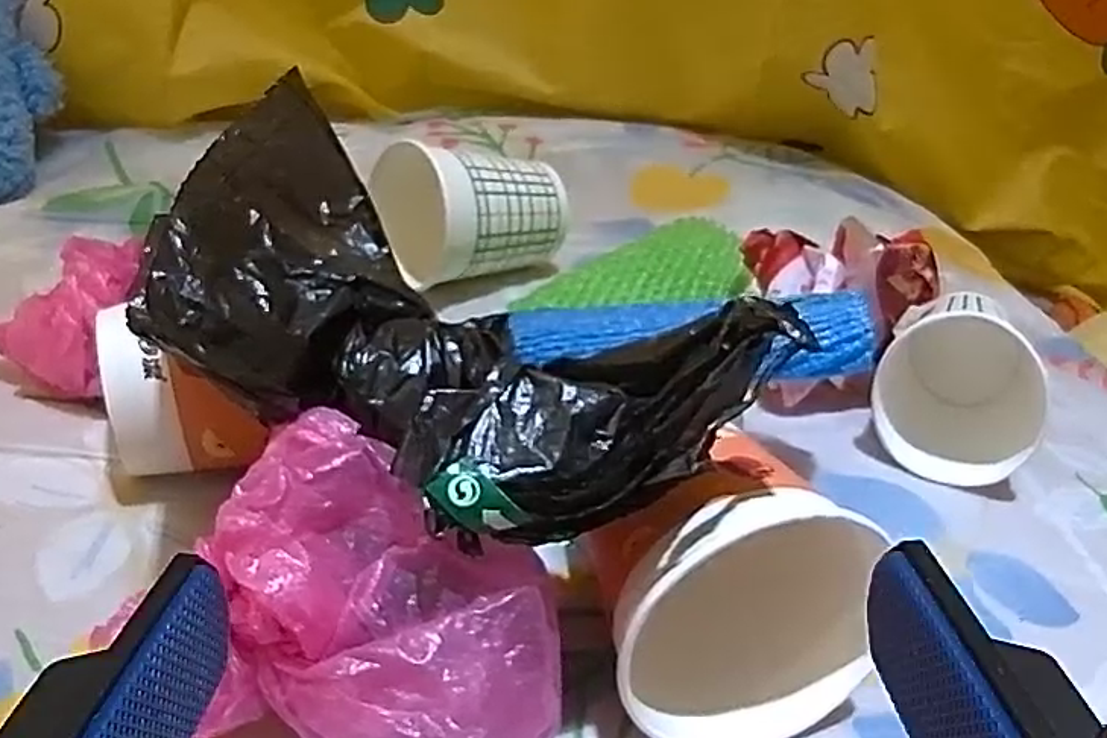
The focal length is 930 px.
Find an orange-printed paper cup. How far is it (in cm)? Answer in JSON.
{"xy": [732, 592], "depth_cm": 19.4}
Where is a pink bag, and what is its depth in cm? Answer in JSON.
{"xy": [395, 647], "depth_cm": 17.0}
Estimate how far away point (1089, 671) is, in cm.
24.4
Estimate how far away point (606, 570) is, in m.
0.209
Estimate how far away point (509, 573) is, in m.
0.184
